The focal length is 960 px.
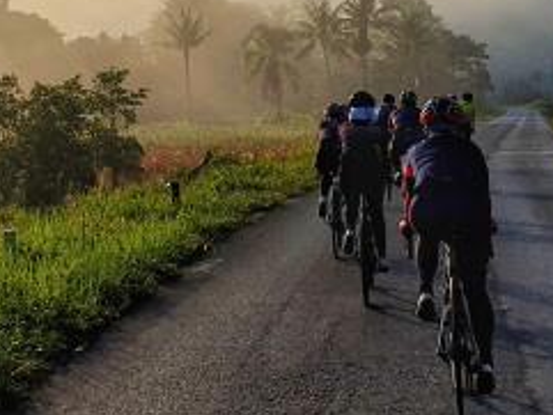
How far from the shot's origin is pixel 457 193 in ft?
22.2

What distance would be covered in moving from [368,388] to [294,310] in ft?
9.03

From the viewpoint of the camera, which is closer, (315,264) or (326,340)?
(326,340)

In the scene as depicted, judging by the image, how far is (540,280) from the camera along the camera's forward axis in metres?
11.8

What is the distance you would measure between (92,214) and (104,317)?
6.99 metres

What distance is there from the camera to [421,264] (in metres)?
7.64

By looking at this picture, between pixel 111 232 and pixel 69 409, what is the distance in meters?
7.27

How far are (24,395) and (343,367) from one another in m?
2.53

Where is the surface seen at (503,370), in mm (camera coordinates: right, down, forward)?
(1791, 1274, 8010)

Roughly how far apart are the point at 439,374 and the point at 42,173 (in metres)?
15.4

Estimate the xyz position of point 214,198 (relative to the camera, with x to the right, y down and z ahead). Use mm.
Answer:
(-1274, -195, 19694)

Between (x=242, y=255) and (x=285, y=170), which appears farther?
(x=285, y=170)

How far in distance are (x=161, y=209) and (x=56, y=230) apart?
12.2 ft

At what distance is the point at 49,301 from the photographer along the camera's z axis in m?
9.61

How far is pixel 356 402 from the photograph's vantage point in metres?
7.12

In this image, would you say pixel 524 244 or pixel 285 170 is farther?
pixel 285 170

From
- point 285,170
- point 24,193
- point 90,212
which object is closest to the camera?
point 90,212

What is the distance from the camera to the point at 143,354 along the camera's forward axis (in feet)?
28.1

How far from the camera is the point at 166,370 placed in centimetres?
803

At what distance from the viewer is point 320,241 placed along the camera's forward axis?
14898 mm

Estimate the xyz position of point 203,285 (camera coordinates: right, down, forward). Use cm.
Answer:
(-90, 93, 1178)

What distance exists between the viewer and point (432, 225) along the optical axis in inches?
268

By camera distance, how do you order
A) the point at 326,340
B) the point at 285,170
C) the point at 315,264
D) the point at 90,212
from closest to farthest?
the point at 326,340
the point at 315,264
the point at 90,212
the point at 285,170
